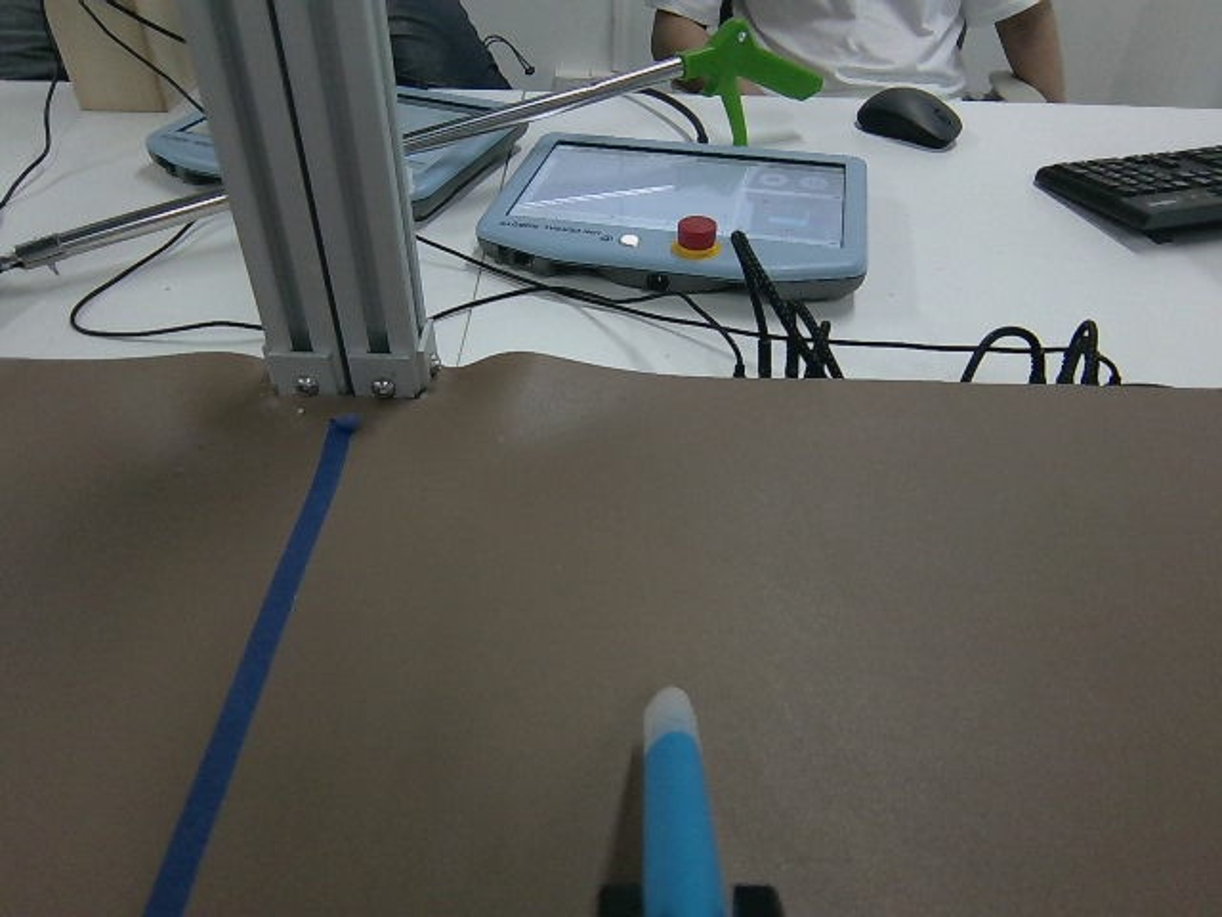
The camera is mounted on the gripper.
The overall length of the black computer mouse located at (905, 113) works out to 0.102m.
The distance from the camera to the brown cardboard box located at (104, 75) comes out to 0.908m.
